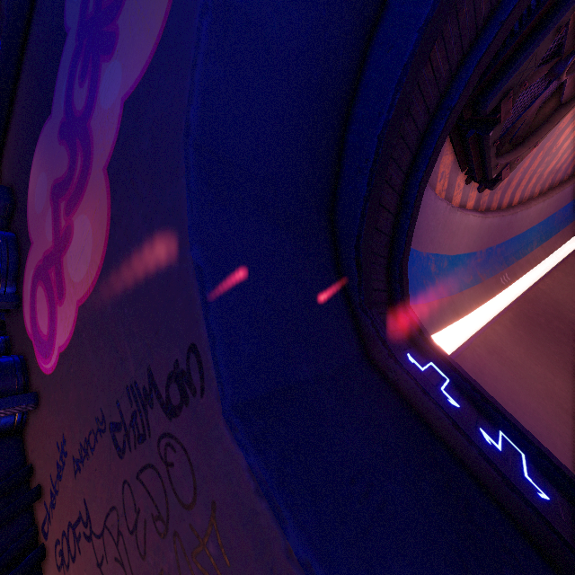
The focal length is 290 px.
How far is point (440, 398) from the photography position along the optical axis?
3598mm

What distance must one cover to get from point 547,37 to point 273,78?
617cm

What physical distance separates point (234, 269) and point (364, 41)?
13.2ft

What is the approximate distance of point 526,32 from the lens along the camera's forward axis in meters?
5.48

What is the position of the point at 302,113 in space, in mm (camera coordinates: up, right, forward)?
(2121, 181, 3508)

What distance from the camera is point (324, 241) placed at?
13.4 feet

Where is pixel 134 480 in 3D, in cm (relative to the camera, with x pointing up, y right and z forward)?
(-172, -137, 257)

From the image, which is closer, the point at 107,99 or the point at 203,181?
the point at 203,181

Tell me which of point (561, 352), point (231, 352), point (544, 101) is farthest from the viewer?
point (561, 352)

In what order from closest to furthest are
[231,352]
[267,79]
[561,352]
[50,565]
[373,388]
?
[231,352]
[267,79]
[373,388]
[50,565]
[561,352]

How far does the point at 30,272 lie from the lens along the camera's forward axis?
16.6ft

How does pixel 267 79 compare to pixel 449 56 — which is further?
pixel 449 56

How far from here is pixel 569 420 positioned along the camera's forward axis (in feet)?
29.2

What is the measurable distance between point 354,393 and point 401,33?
475cm

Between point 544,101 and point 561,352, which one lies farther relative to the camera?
point 561,352

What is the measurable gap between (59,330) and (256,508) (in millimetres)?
3807

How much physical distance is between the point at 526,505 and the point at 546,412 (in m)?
7.78

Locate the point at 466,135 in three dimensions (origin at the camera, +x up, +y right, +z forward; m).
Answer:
(3.79, 4.46, 7.16)

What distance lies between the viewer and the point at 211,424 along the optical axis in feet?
6.51

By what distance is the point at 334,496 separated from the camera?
1.92 m

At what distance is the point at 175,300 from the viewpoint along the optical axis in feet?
7.63

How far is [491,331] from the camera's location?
11.6 meters

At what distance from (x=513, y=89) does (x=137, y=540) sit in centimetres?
950
